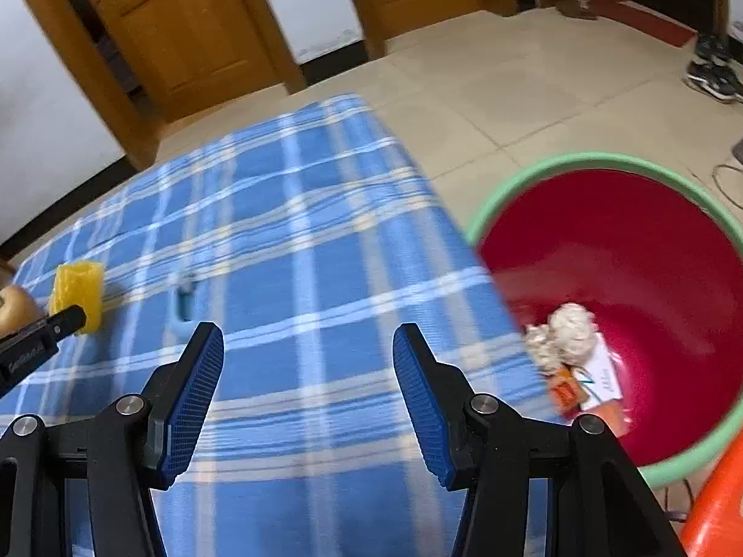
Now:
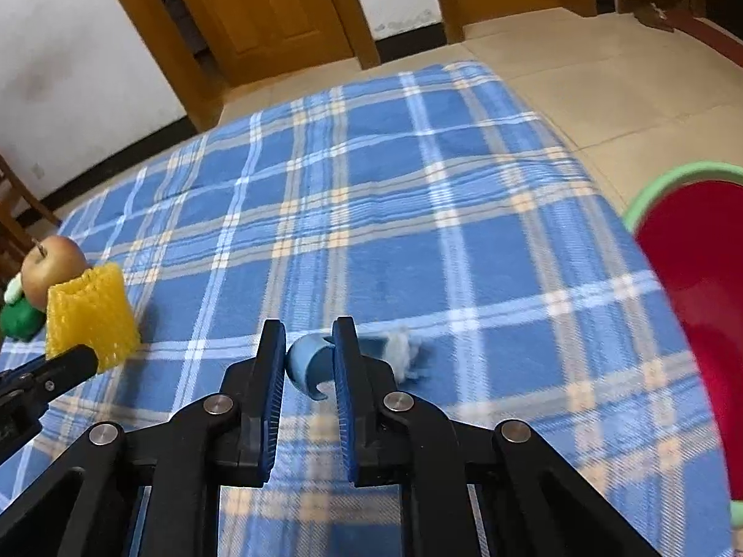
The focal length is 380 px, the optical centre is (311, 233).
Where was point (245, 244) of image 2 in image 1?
[155, 279]
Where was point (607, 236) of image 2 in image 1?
[436, 241]
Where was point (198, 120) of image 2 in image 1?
[136, 159]
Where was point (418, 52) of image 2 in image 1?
[342, 72]
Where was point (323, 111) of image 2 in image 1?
[217, 158]
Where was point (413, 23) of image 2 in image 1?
[335, 44]
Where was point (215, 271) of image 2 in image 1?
[134, 302]
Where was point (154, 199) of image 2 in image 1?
[88, 246]
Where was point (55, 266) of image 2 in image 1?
[13, 311]
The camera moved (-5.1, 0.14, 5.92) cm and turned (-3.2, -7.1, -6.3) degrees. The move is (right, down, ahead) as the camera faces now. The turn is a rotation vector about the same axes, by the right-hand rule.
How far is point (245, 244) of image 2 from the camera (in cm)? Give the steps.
In image 1: (155, 279)
Lens distortion: too large to triangulate
Depth ≈ 25.7 cm
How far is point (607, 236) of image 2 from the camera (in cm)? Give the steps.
In image 1: (436, 241)
Lens distortion: too large to triangulate
Depth ≈ 15.4 cm
